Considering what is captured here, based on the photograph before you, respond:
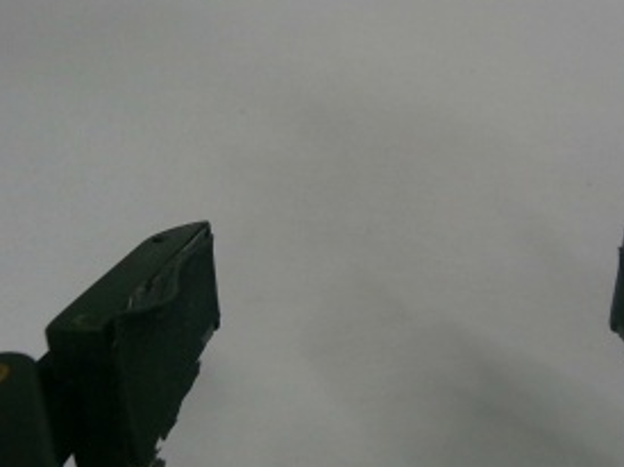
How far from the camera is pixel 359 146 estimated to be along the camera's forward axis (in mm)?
160

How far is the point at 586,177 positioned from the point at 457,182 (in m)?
0.044

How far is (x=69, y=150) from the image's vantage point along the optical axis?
16.4 cm

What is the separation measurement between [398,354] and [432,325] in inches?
0.49

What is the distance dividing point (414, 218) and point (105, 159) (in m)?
0.098

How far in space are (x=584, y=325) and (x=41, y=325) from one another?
0.473 ft

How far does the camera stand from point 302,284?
13.8 centimetres

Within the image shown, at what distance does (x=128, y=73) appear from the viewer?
18.0 cm

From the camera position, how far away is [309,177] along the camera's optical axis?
0.155 metres

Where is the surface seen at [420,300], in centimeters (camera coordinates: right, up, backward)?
(3.0, -1.8, -13.4)

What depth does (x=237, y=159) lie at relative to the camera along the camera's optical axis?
6.29 inches

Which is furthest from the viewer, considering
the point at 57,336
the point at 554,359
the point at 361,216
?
the point at 361,216

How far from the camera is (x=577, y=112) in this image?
16.4 centimetres

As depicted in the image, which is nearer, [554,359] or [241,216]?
[554,359]

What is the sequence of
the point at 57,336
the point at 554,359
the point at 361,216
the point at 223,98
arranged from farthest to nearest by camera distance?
the point at 223,98
the point at 361,216
the point at 554,359
the point at 57,336

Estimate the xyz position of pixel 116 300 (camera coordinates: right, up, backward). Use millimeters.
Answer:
(-26, -9, -70)

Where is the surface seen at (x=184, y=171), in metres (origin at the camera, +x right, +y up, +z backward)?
(-0.039, 0.019, -0.158)

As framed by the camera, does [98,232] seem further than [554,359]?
Yes

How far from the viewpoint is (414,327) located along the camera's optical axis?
0.428 ft

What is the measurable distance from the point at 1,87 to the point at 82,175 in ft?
0.169

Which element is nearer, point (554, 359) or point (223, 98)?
point (554, 359)

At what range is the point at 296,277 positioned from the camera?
13.9cm

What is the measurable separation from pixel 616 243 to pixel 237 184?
0.117m
